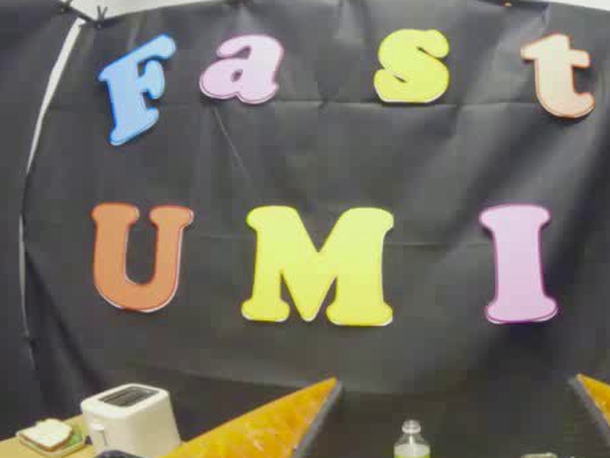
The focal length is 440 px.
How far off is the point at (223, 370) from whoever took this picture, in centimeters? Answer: Estimated at 101.0 centimeters.
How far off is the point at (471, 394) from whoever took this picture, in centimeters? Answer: Estimated at 86.4 centimeters.
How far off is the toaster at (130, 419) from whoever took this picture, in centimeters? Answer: Estimated at 72.2 centimeters.
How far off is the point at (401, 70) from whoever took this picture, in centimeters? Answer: Estimated at 108.7 centimeters.
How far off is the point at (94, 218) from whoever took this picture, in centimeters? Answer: Estimated at 110.8 centimeters.
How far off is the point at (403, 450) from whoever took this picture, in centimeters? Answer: Estimated at 62.5 centimeters.
